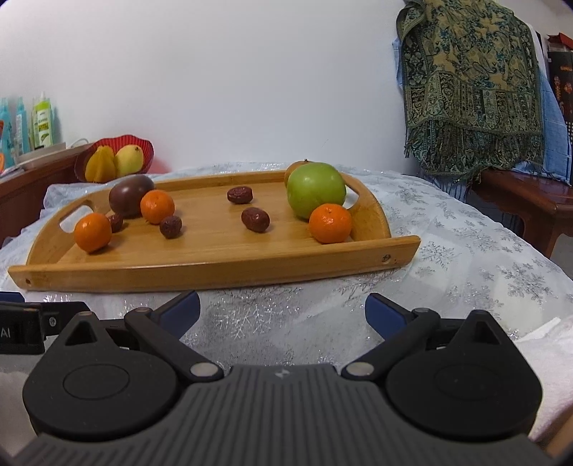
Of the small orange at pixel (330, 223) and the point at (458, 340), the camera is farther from the small orange at pixel (330, 223).
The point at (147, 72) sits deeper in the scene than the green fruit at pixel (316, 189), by 0.355 m.
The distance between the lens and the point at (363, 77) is 0.637 m.
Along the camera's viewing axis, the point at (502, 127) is 0.542 m out.
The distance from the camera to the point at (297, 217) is 0.280 m.
